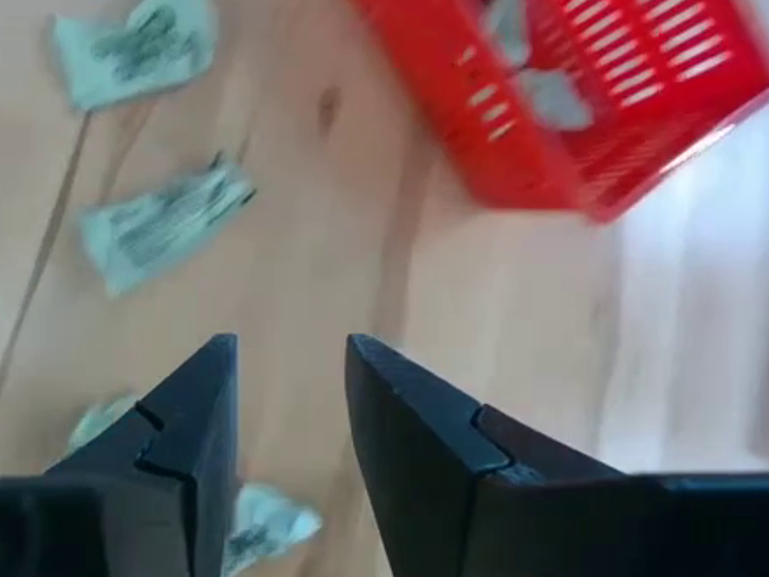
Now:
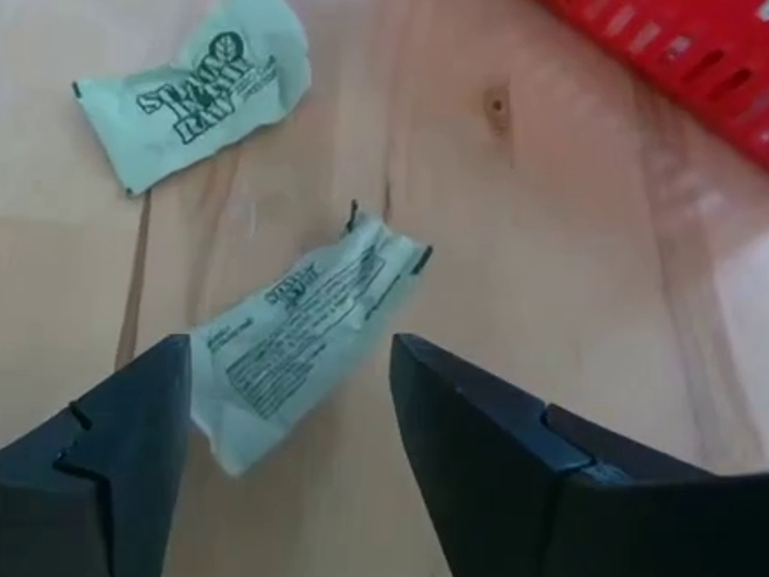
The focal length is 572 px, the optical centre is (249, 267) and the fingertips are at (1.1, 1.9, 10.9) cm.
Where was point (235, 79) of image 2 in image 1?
[162, 47]
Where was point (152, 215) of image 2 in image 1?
[89, 129]
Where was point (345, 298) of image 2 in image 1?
[197, 210]
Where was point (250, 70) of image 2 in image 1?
[174, 43]
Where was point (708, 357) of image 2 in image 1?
[392, 292]
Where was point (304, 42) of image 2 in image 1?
[213, 35]
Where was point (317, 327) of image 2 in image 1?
[176, 224]
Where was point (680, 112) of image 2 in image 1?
[437, 139]
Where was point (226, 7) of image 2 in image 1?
out of view
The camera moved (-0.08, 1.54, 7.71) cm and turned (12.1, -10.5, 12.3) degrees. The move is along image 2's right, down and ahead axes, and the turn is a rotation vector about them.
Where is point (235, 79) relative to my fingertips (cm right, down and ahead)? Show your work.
In image 1: (162, 47)
Lens distortion: small
Corrected for the turn = (162, 47) rotated by (-12.1, 10.5, -12.3) degrees = (240, 190)
Shift in y = 190 - 79 = 111 px
Pixels from centre = 190 - 267 = -77 px
Depth = (focal length * move down - pixels from centre * move ahead) / shift = (572 * 1.54 - (-77) * 7.71) / 111 = (880.88 - (-593.67)) / 111 = 1474.55 / 111 = 13.3 cm
Right of the camera = (x - centre x) * depth / focal length = (235 - 249) * 13.3 / 572 = -0.3 cm
Down from the camera = (y - centre y) * depth / focal length = (79 - 267) * 13.3 / 572 = -4.4 cm
From the fingertips = (right, down, depth) - fingertips = (-0.3, -4.4, 13.3) - (1.1, 1.9, 10.9) = (-1.4, -6.3, 2.4) cm
Between the fingers? no
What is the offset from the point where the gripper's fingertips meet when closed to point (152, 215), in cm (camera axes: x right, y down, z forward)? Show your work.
In image 1: (89, 129)
Lens distortion: small
Corrected for the turn = (89, 129) rotated by (-12.1, 10.5, -12.3) degrees = (188, 278)
Shift in y = 278 - 215 = 63 px
Pixels from centre = 278 - 267 = 11 px
Depth = (focal length * move down - pixels from centre * move ahead) / shift = (572 * 1.54 - 11 * 7.71) / 63 = (880.88 - 84.81) / 63 = 796.07 / 63 = 12.6 cm
Right of the camera = (x - centre x) * depth / focal length = (152 - 249) * 12.6 / 572 = -2.1 cm
Down from the camera = (y - centre y) * depth / focal length = (215 - 267) * 12.6 / 572 = -1.1 cm
From the fingertips = (right, down, depth) - fingertips = (-2.1, -1.1, 12.6) - (1.1, 1.9, 10.9) = (-3.2, -3.0, 1.7) cm
Between the fingers? no
